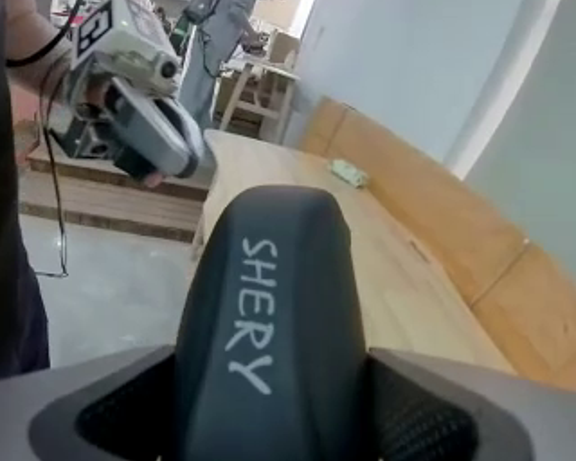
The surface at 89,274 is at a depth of 1124 millimetres.
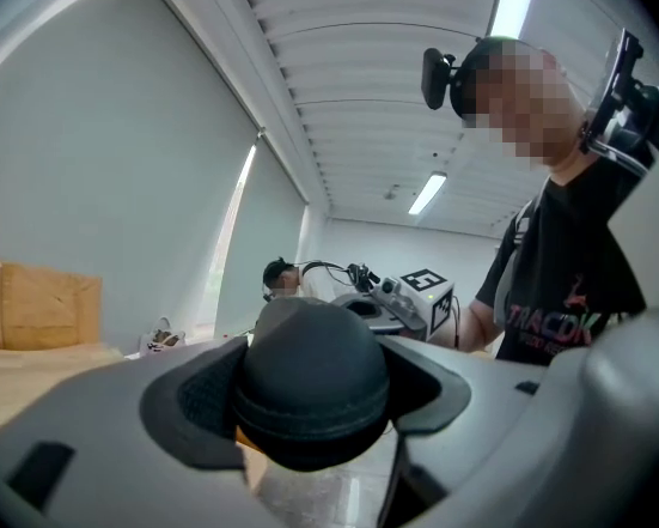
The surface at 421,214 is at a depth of 3314 millimetres.
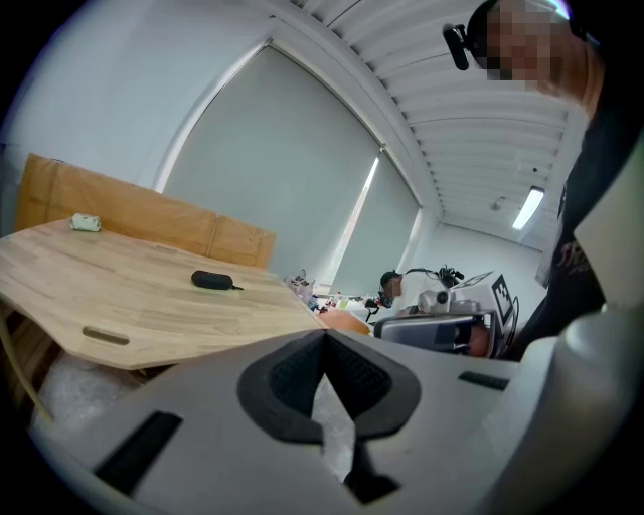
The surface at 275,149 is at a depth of 1056 millimetres.
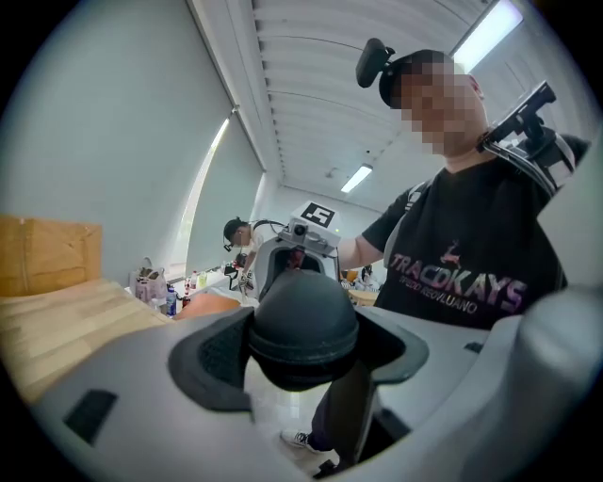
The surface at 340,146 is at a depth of 2129 millimetres.
